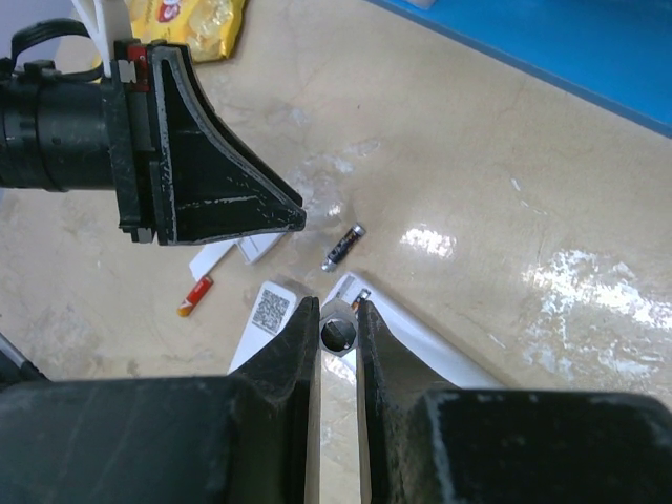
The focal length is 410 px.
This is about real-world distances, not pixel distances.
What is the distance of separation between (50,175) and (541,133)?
0.28 metres

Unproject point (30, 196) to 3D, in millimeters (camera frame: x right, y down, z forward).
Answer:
(-427, -84, 556)

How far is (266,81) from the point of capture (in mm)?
384

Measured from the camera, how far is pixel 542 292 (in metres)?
0.24

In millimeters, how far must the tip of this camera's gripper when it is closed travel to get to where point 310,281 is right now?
174

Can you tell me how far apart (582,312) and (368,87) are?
0.737 feet

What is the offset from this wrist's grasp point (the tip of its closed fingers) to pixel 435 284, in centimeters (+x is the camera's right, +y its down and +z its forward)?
(6.2, -0.1, 12.6)

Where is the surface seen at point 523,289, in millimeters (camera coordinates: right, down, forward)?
(108, 19, 249)

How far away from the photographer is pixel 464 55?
0.29 metres

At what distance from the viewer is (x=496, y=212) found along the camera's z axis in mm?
265

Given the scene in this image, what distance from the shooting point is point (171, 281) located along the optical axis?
0.40m

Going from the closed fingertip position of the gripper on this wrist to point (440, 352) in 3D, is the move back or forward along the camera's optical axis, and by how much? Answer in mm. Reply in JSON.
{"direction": "forward", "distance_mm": 99}

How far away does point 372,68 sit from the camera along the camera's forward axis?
0.33 meters

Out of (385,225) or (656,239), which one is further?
(385,225)

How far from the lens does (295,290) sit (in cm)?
31.7

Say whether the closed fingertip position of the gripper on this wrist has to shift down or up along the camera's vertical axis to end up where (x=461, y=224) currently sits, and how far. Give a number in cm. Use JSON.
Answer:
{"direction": "up", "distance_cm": 4.1}

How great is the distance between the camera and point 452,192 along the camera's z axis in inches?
11.06

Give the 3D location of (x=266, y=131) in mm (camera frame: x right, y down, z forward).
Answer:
(-70, -114, 372)

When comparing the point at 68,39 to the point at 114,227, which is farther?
the point at 68,39

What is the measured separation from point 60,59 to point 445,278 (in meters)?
0.65

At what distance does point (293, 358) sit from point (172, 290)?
336mm

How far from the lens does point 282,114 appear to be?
1.202 ft

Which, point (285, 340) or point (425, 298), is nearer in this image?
point (285, 340)

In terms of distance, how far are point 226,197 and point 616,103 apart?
0.23 m

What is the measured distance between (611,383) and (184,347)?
12.86 inches

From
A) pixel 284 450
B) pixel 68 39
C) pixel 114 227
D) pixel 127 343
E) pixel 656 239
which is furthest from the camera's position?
pixel 68 39

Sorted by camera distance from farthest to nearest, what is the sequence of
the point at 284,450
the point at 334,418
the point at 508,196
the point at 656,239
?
the point at 334,418, the point at 508,196, the point at 656,239, the point at 284,450
